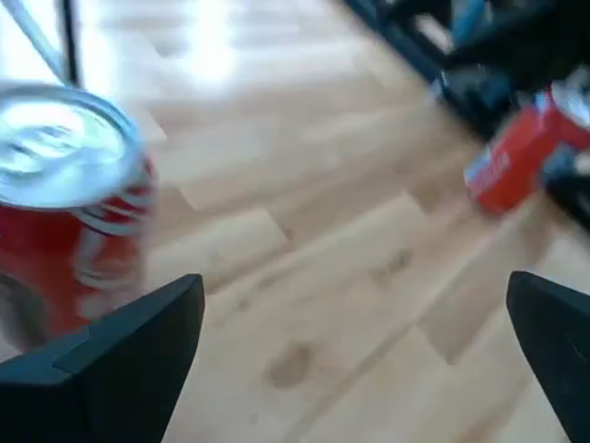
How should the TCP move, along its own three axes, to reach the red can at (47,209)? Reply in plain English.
Move the gripper 8.8 cm left, 2.1 cm up and 1.0 cm forward.
